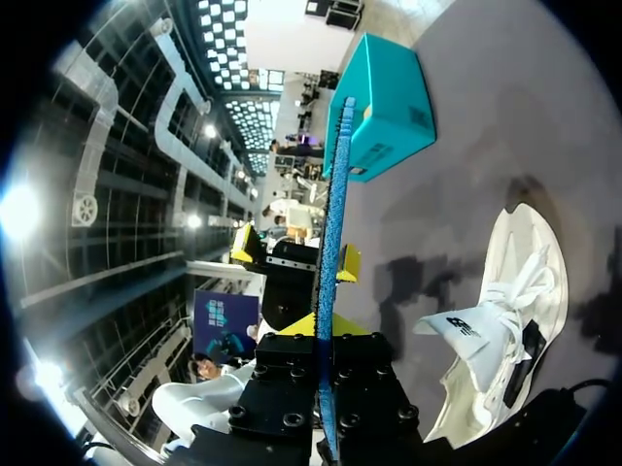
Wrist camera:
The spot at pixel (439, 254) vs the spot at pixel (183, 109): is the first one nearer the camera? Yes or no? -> Yes.
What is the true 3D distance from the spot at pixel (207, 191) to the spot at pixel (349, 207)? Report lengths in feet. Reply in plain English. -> The spot at pixel (207, 191) and the spot at pixel (349, 207) are 25.9ft apart.
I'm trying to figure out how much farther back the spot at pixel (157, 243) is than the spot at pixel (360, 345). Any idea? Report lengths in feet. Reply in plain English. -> The spot at pixel (157, 243) is more remote from the camera than the spot at pixel (360, 345) by 14.9ft.
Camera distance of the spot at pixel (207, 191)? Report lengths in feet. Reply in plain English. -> The spot at pixel (207, 191) has a depth from the camera of 22.8ft.
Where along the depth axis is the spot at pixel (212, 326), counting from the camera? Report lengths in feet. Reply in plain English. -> The spot at pixel (212, 326) is at a depth of 5.1ft.
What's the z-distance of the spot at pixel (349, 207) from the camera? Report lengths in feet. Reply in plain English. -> Measured from the camera, the spot at pixel (349, 207) is 2.7ft away.
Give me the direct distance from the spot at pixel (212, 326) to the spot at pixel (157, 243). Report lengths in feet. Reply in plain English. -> Straight-line distance, the spot at pixel (212, 326) to the spot at pixel (157, 243): 16.5ft.
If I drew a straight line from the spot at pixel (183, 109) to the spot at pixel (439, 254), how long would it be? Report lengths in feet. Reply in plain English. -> The vector from the spot at pixel (183, 109) to the spot at pixel (439, 254) has a length of 24.6ft.
